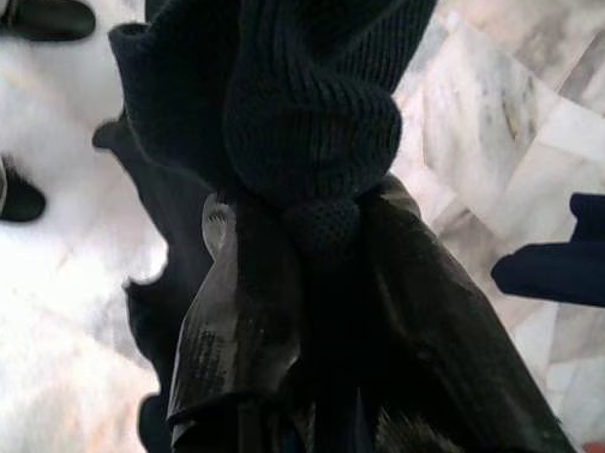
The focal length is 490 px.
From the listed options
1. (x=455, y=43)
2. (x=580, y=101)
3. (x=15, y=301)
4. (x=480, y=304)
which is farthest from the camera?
(x=580, y=101)

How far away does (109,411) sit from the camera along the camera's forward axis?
0.79 metres

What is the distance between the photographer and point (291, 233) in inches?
2.66

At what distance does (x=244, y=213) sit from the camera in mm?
70

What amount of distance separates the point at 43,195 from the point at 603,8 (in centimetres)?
124.2

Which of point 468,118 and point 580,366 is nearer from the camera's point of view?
point 468,118

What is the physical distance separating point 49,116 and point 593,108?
1159 millimetres

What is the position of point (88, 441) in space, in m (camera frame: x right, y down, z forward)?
(-0.361, 0.363, 0.775)

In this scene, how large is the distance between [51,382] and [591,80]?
1.28 meters

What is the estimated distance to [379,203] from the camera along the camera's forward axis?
0.07m

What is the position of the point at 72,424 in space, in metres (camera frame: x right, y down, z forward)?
(-0.381, 0.329, 0.761)

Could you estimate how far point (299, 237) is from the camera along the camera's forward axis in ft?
0.22

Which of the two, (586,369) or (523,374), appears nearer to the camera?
(523,374)

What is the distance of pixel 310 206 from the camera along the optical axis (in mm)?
68

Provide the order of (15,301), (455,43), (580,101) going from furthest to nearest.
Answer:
(580,101) → (455,43) → (15,301)

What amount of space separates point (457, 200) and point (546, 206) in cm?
25.9

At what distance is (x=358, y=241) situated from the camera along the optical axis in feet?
0.23

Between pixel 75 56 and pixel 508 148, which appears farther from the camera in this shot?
pixel 508 148

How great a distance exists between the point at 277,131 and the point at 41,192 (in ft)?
2.45

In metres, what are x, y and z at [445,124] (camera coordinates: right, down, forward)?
(0.292, -0.210, 0.998)

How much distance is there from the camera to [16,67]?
2.225 ft

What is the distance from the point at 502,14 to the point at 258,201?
3.709 feet

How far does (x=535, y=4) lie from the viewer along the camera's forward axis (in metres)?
1.06
